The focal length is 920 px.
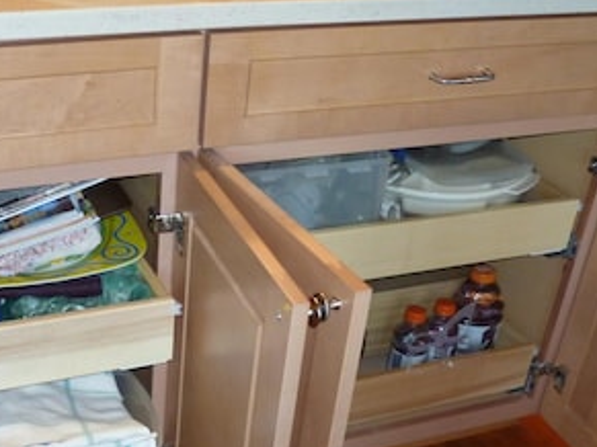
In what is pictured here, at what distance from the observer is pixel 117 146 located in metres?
1.13

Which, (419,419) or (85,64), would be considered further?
(419,419)

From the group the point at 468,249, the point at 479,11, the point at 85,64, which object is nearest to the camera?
the point at 85,64

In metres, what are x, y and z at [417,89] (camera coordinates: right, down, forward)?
(0.16, -0.18, 1.32)

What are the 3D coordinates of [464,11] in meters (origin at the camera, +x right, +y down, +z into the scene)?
(0.21, -0.27, 1.26)

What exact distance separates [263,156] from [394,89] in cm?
21

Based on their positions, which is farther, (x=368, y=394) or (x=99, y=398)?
(x=368, y=394)

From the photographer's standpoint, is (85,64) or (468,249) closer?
(85,64)

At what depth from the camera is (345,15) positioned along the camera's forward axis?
1173 millimetres

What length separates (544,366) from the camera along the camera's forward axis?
1.72 meters

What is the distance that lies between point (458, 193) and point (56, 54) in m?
0.75

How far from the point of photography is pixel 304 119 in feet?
4.09

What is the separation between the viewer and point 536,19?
4.48 feet

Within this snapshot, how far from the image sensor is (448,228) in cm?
149

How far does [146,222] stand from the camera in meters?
1.35

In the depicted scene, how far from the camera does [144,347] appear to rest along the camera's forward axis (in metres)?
1.17

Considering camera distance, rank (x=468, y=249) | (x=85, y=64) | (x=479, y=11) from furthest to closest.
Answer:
(x=468, y=249)
(x=479, y=11)
(x=85, y=64)

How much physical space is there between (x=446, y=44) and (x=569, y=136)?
1.44 feet

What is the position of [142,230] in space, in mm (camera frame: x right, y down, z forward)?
(-235, 11, 1374)

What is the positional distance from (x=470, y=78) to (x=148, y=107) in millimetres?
475

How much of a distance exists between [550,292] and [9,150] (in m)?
1.04

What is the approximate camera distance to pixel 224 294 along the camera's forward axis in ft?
3.54

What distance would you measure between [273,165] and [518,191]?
425mm
